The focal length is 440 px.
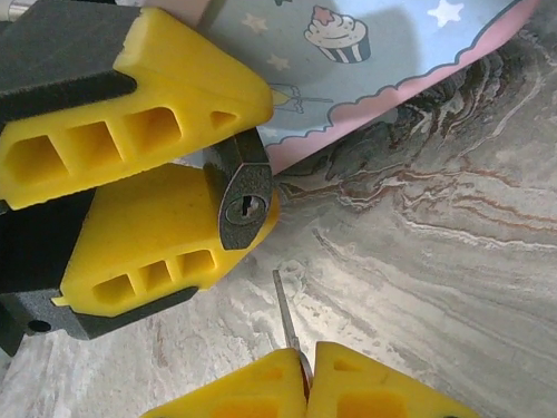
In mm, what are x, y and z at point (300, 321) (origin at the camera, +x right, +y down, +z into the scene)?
(8, 40, 156)

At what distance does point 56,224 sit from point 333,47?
0.287 ft

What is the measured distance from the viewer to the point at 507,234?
0.351ft

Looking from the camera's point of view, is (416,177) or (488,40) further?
(416,177)

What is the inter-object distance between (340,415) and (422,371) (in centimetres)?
5.1

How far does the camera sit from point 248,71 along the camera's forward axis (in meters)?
0.10

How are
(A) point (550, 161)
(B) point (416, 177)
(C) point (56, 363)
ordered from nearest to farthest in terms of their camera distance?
(A) point (550, 161) < (B) point (416, 177) < (C) point (56, 363)

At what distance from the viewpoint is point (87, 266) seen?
11.2 cm

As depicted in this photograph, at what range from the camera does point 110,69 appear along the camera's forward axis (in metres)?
0.08

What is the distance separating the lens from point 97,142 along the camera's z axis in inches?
3.44

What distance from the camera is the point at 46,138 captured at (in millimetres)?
86

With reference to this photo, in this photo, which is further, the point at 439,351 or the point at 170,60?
the point at 439,351

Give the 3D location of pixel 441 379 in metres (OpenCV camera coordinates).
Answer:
(0.041, 0.042, 0.106)

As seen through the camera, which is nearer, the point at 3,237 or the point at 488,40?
the point at 488,40

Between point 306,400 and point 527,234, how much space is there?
70 millimetres

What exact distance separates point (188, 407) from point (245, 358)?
10.7cm

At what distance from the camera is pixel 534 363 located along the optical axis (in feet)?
0.30

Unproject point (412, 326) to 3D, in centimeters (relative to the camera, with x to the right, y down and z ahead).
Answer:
(3.7, 3.2, 11.9)

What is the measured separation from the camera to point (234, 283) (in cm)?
20.3

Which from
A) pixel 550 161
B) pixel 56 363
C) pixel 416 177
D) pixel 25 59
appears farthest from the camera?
pixel 56 363

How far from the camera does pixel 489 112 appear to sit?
126 mm

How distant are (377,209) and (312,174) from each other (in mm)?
46

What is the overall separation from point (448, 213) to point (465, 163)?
0.02 meters
